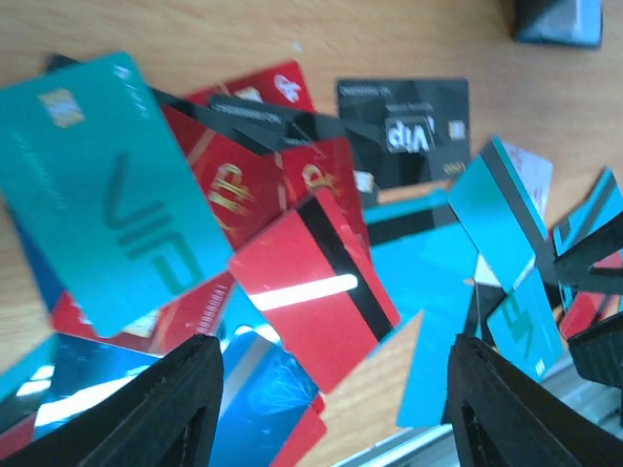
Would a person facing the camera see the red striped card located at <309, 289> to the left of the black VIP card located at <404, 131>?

no

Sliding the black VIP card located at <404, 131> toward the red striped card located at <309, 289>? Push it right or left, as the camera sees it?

left

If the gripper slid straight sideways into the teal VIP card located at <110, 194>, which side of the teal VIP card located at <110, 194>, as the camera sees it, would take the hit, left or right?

right

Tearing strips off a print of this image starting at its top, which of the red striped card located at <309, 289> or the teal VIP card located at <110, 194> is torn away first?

the teal VIP card

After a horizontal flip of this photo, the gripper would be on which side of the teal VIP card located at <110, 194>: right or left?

left

